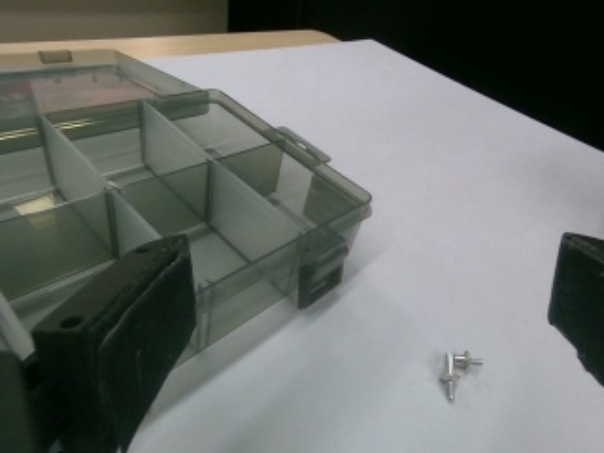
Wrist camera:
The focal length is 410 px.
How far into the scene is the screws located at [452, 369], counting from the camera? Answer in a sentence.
The distance between the lens and the screws located at [452, 369] is 7.0 in.
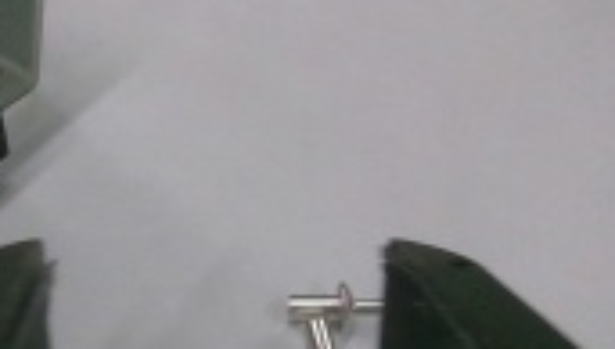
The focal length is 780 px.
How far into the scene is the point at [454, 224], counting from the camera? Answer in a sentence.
The distance between the lens and the point at [454, 224] is 6.8 in.
